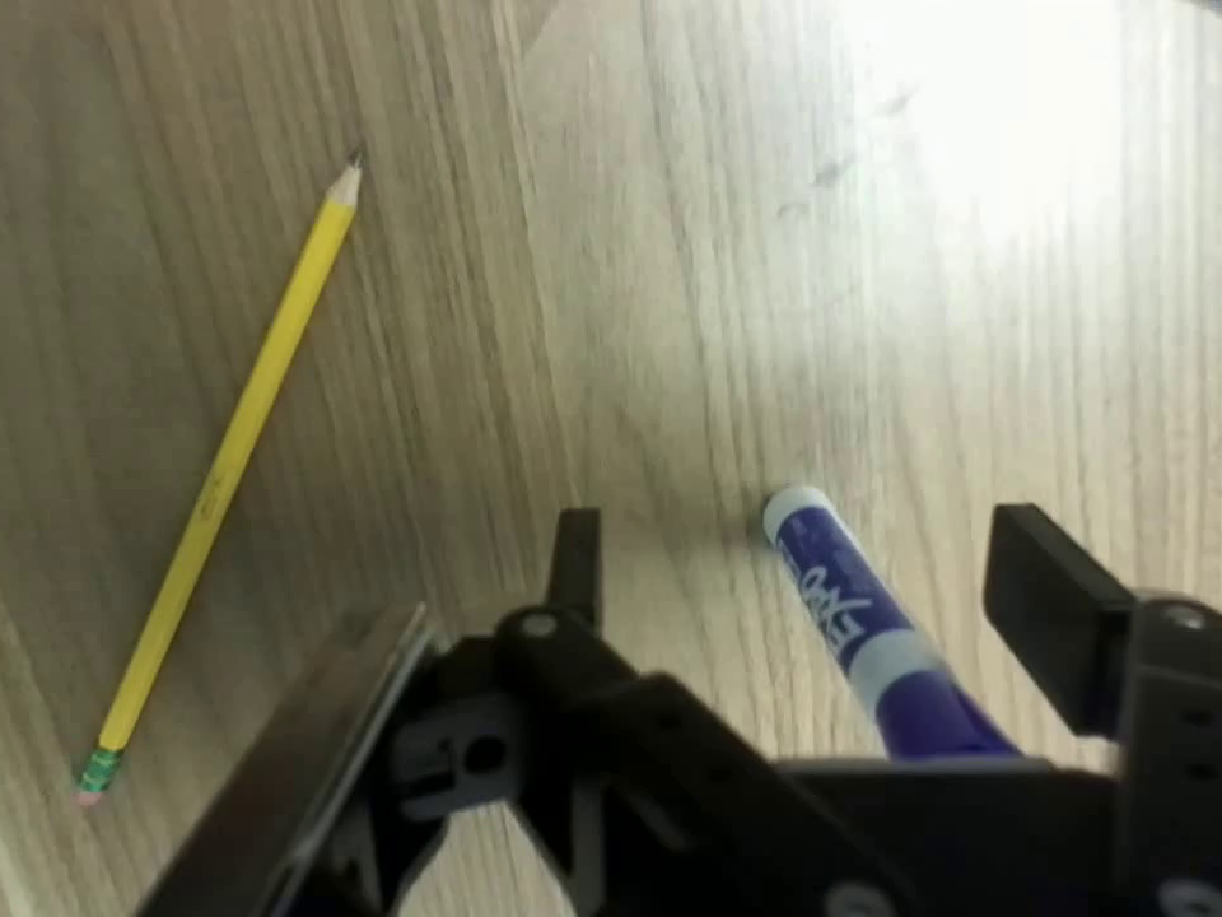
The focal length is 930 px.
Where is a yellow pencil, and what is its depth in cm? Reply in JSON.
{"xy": [326, 237], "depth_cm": 22.0}
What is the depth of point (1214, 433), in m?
0.240
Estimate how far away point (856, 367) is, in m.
0.233
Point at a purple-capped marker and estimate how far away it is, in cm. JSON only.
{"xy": [903, 664], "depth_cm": 15.1}
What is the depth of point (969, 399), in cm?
23.6
